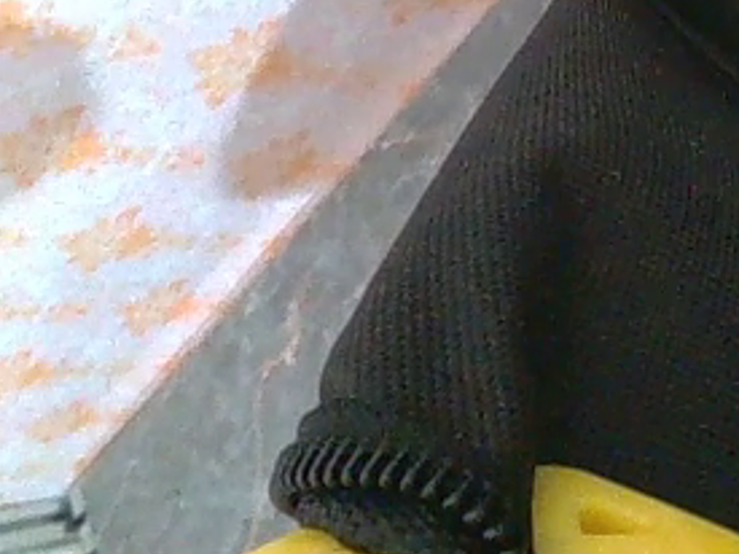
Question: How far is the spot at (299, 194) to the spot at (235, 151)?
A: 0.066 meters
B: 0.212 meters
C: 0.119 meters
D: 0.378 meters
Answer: A: 0.066 meters

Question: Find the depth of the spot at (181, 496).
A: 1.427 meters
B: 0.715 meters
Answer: B: 0.715 meters

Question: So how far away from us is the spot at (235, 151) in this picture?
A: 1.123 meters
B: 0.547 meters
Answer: B: 0.547 meters

